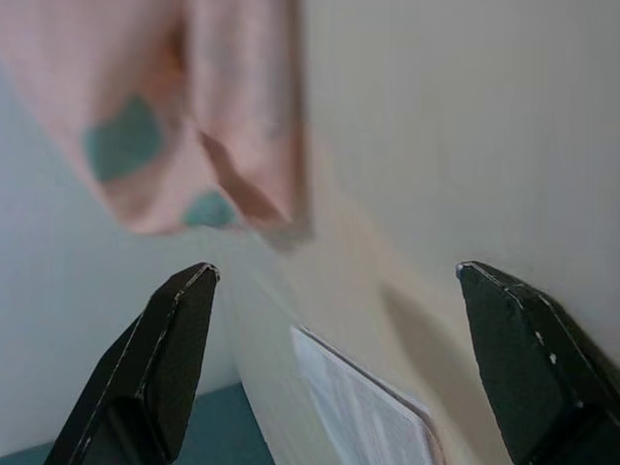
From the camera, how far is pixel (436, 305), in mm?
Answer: 133 mm
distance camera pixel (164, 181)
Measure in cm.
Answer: 21.7 cm
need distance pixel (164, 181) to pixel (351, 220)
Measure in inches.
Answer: 4.2 in
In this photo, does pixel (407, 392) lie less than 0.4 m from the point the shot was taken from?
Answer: yes
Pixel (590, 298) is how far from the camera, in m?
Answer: 0.081 m
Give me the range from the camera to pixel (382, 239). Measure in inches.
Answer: 6.1 in
